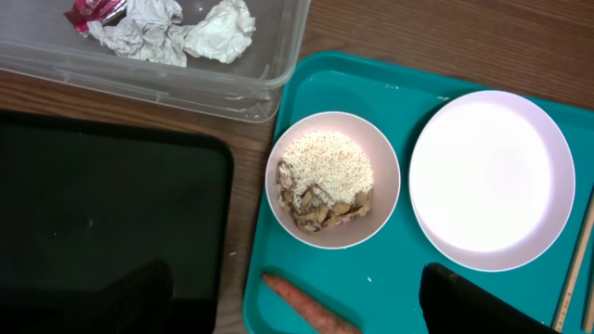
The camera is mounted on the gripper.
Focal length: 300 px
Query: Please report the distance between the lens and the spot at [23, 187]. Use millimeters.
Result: I'd say 275 millimeters.
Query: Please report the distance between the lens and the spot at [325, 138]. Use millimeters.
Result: I'd say 293 millimeters.
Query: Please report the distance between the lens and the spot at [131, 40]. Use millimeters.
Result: I'd say 260 millimeters.
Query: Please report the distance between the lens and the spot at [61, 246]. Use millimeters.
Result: I'd say 279 millimeters.
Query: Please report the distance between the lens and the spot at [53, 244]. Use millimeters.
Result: I'd say 278 millimeters.
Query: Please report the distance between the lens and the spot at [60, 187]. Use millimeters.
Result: I'd say 279 millimeters.
